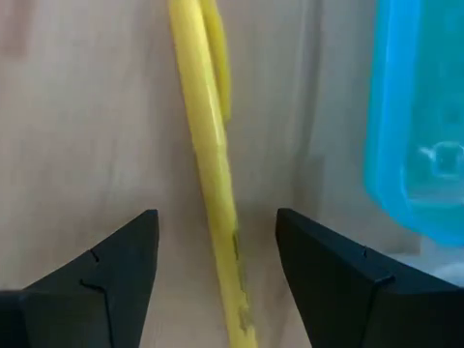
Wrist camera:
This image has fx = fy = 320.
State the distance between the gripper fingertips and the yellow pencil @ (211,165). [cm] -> 2.3
